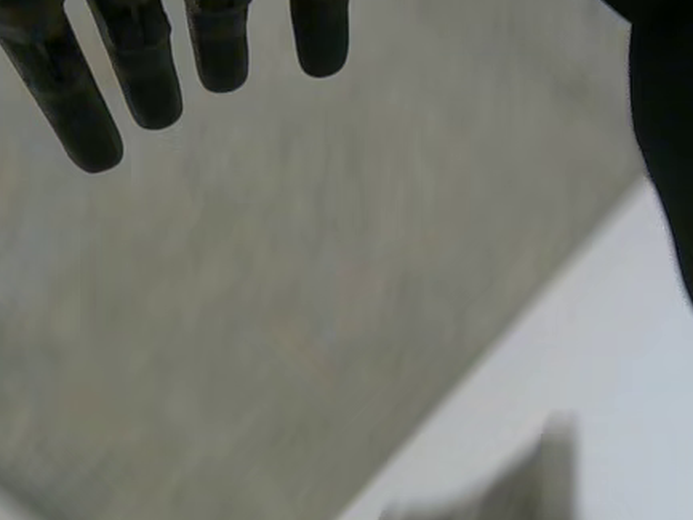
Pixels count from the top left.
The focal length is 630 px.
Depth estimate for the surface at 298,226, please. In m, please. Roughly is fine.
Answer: Looks like 0.54 m.
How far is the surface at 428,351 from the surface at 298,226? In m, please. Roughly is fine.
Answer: Around 0.16 m, point to point.
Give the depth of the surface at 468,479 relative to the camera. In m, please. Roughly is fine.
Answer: 0.42 m, roughly.
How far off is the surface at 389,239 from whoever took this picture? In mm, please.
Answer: Its depth is about 557 mm.
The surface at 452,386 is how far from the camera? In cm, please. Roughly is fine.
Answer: Approximately 56 cm.
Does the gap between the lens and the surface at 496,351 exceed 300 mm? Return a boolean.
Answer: True
